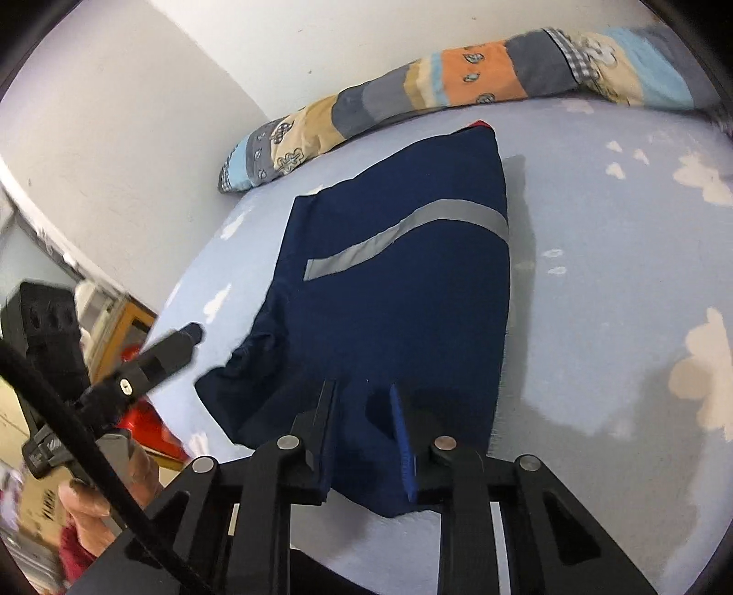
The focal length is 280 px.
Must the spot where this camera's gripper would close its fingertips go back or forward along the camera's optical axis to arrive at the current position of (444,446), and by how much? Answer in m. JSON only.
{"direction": "back", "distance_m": 0.057}

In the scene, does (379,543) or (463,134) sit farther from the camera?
(463,134)

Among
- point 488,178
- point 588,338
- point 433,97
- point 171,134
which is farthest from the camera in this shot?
point 171,134

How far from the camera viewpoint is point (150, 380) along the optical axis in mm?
177

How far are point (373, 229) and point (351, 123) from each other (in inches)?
21.27

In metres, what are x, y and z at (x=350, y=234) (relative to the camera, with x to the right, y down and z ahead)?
(-0.010, -0.086, 0.288)

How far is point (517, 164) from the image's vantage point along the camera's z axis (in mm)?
291

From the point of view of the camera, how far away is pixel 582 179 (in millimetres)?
222

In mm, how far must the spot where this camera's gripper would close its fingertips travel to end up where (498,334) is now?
90

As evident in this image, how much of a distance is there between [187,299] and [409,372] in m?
0.745

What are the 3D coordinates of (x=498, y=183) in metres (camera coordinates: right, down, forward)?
(0.121, -0.118, 0.209)

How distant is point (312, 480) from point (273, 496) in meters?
0.014

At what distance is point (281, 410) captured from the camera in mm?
218

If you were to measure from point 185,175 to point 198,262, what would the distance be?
398mm

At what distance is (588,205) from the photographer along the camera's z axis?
0.203 metres

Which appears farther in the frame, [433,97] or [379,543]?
[433,97]

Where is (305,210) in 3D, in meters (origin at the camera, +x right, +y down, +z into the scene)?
(-0.072, -0.140, 0.349)

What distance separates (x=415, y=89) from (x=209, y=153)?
0.912 meters

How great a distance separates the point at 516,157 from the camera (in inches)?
11.83

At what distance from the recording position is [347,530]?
0.172 meters

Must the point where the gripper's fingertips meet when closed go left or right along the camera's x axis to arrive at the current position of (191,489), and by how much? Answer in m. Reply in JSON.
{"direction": "left", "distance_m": 0.046}

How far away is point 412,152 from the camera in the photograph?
26.5cm

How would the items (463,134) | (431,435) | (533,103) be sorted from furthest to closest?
1. (533,103)
2. (463,134)
3. (431,435)

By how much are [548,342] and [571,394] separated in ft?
0.141

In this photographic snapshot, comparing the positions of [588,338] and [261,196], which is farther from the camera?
[261,196]

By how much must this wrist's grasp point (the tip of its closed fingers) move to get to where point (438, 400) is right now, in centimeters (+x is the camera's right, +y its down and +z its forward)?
(4.1, 0.9, 1.5)

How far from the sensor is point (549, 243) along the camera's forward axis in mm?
210
